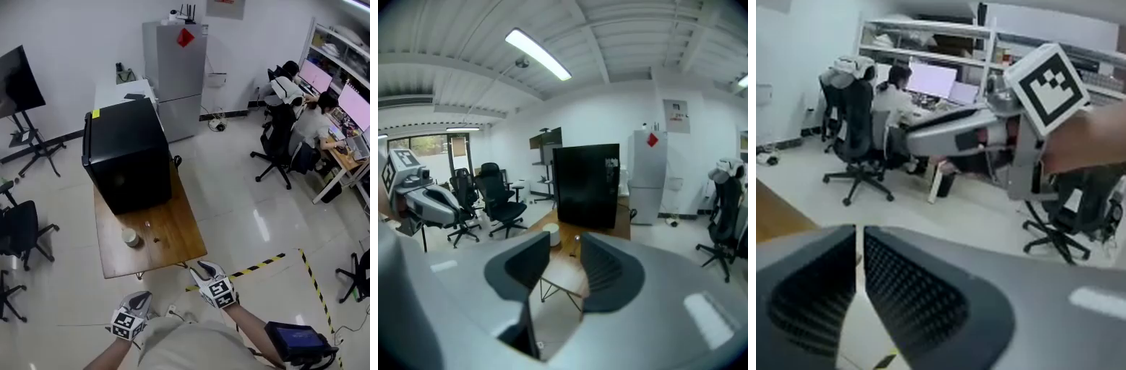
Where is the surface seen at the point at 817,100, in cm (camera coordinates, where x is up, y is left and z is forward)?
(104.7, 154.5, 259.7)

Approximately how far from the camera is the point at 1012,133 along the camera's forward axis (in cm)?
25.1

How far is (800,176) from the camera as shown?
78.17 inches

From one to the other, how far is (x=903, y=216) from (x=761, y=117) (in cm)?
171.9

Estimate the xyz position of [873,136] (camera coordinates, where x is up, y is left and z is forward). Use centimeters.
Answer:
(36.8, 51.0, 177.6)

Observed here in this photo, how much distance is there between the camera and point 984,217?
8.077 feet

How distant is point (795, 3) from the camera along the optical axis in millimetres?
1613

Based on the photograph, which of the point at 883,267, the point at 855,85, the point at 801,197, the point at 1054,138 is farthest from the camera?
the point at 801,197

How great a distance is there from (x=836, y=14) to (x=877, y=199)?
2400 millimetres

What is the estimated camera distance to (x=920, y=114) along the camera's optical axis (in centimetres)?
220.0

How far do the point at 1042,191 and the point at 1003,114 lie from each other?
108 mm

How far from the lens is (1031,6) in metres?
2.746

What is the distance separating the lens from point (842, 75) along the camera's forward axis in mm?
1458

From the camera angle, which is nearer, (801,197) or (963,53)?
(801,197)

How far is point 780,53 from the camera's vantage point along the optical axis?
1.727 meters

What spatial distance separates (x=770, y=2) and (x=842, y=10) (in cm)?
123.3

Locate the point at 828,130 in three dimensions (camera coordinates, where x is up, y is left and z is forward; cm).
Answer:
(71.3, 151.7, 293.7)

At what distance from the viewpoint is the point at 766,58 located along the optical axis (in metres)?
1.592

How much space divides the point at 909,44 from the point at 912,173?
2.492 m

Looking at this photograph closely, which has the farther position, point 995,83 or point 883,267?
point 995,83

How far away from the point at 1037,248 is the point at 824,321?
93.55 inches

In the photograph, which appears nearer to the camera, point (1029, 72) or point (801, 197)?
point (1029, 72)

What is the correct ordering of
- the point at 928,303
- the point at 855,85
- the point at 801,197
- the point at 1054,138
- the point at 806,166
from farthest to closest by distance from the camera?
the point at 806,166 → the point at 801,197 → the point at 855,85 → the point at 1054,138 → the point at 928,303
